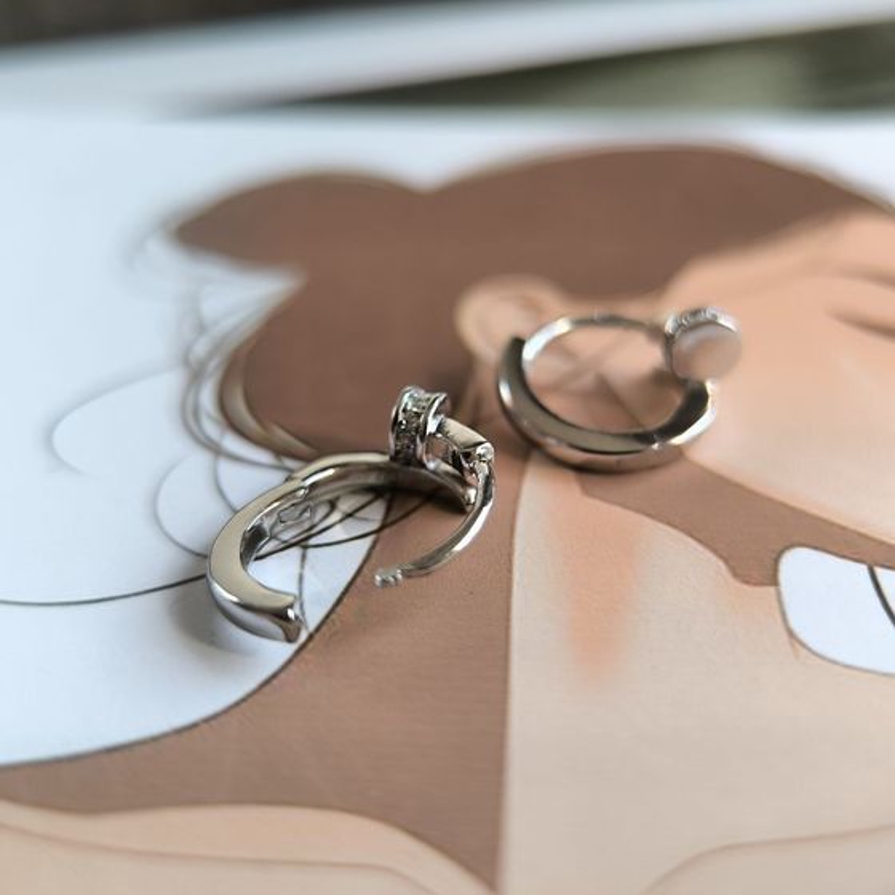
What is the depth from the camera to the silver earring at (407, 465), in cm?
5.6
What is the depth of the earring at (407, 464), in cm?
5.6
